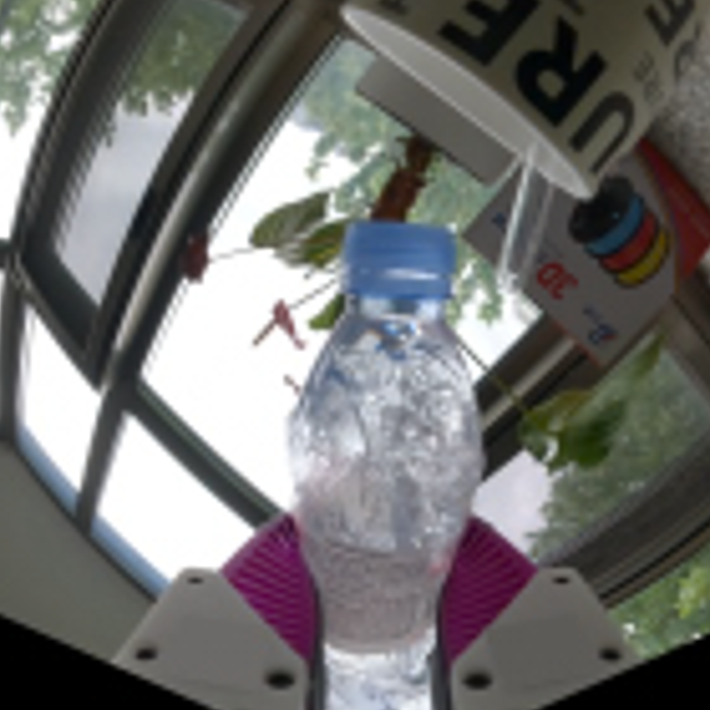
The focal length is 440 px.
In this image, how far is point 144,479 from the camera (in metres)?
1.326

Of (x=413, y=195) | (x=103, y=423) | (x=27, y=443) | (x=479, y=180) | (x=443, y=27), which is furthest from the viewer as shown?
(x=27, y=443)

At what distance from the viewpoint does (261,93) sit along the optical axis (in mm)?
738

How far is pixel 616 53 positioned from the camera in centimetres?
6.3

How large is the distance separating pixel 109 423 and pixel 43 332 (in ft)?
1.468

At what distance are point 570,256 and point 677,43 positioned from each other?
351 mm

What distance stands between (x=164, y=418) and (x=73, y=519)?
1168mm

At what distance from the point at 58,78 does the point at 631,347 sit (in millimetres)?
1456

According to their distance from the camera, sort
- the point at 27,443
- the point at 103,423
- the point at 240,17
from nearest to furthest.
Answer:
1. the point at 240,17
2. the point at 103,423
3. the point at 27,443

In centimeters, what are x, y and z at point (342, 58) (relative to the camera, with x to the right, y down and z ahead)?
(-3.0, -55.2, 69.5)

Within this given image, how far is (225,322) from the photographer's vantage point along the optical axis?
0.983 meters

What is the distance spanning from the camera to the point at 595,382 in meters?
0.643

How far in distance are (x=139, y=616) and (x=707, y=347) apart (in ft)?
7.355

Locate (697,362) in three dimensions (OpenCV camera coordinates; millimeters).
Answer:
(594, 22, 602)

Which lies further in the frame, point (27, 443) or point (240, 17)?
point (27, 443)

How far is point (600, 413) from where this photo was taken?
1.308 ft

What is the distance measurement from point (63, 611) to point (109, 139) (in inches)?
73.60

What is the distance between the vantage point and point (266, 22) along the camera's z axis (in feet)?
1.985

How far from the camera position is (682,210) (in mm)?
329

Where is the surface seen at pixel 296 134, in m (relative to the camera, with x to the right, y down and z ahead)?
(-0.117, -0.424, 0.778)

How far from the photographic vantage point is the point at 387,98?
1.056 ft

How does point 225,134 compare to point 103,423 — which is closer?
point 225,134

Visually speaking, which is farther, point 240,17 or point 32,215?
point 32,215
